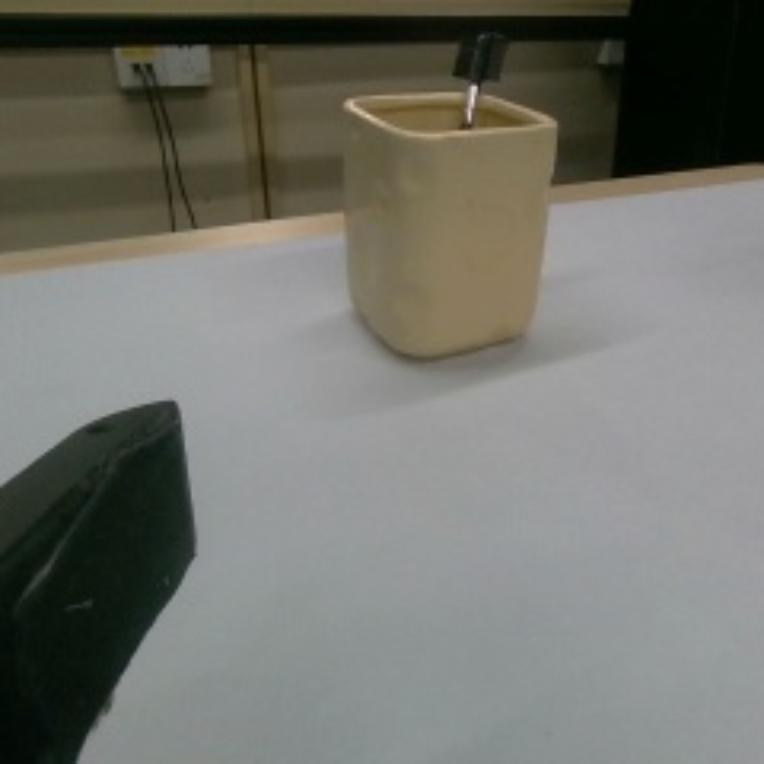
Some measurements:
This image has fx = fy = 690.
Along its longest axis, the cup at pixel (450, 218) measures 13.5 centimetres.
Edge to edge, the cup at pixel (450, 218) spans 9.4 centimetres.
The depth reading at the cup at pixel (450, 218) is 29.5 centimetres.
